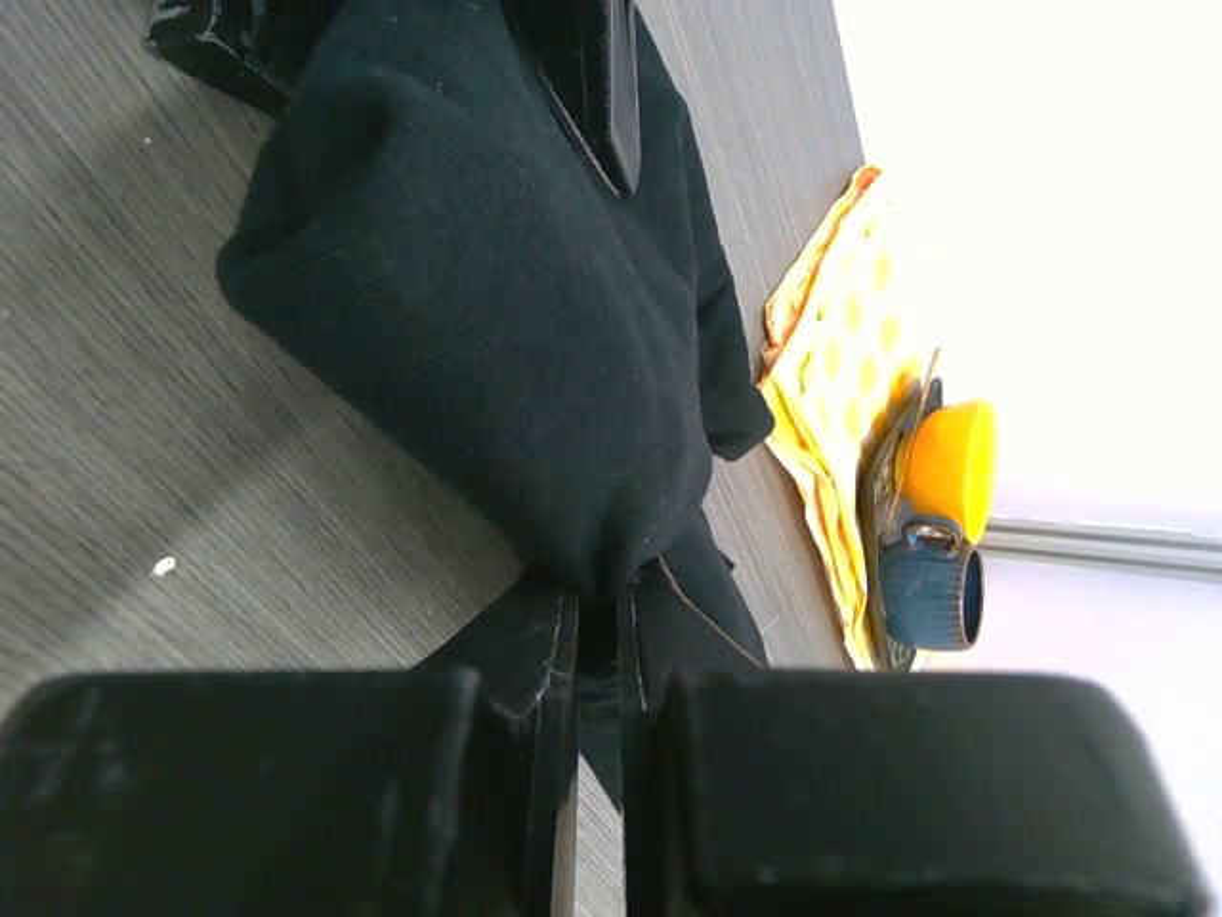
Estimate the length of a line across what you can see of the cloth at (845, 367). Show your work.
Actual size: about 28.3 cm
Opposite edges: (829, 582), (860, 171)
Size in pixels = sqrt((860 - 829)^2 + (582 - 171)^2) = 412 px
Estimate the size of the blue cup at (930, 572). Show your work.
Actual size: about 9.6 cm
Opposite edges: (930, 516), (930, 650)
Size in pixels = 650 - 516 = 134 px
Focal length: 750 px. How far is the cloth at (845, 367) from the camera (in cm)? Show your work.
Depth = focal length * actual size / size in pixels = 750 * 28.3 / 412 = 51.5 cm
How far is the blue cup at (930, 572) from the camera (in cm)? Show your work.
Depth = focal length * actual size / size in pixels = 750 * 9.6 / 134 = 53.7 cm
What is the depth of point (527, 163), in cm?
11.0
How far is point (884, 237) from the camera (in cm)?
52.6
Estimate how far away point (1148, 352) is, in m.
0.570
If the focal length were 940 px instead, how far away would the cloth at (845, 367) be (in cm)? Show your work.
Depth = focal length * actual size / size in pixels = 940 * 28.3 / 412 = 64.6 cm
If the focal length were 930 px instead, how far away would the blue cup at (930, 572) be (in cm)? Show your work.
Depth = focal length * actual size / size in pixels = 930 * 9.6 / 134 = 66.6 cm
